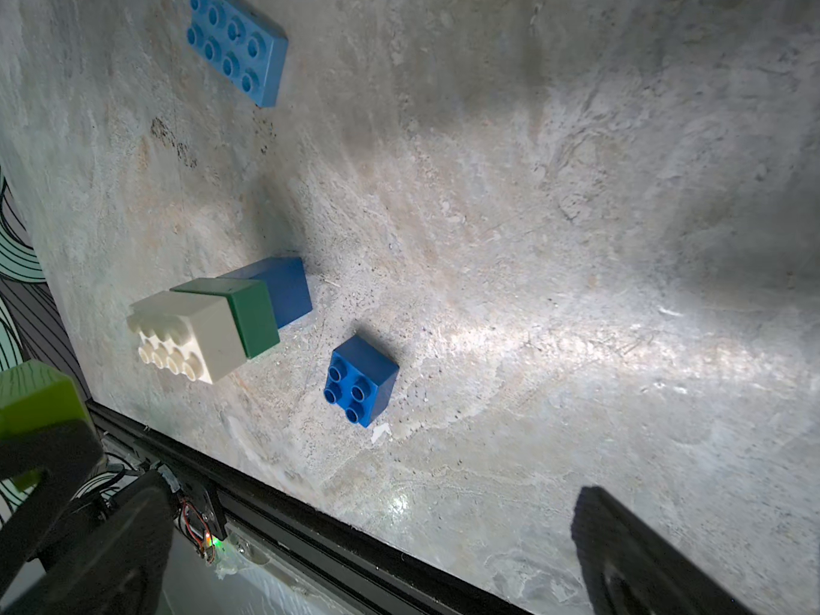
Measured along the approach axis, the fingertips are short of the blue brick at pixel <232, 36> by 16.7 cm.
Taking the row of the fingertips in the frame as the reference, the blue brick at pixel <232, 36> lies above it.
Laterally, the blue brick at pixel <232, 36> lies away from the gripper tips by 6.8 cm to the left.
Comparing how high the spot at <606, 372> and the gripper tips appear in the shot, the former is higher.
